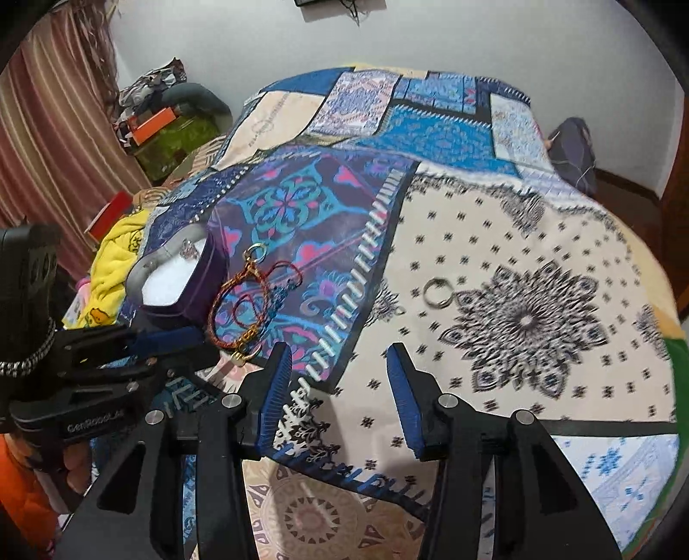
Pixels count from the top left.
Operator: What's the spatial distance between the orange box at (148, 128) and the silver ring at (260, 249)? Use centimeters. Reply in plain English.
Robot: Straight-line distance, the orange box at (148, 128) to the silver ring at (260, 249): 157.0 centimeters.
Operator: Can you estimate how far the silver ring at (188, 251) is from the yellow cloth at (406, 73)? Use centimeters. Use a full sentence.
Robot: The estimated distance from the silver ring at (188, 251) to the yellow cloth at (406, 73) is 70.2 centimeters.
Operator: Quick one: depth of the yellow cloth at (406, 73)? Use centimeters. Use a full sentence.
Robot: The z-distance from the camera to the yellow cloth at (406, 73) is 52.6 centimeters.
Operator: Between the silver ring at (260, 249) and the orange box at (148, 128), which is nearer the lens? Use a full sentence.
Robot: Comparing the orange box at (148, 128) and the silver ring at (260, 249), the smaller distance from the camera belongs to the silver ring.
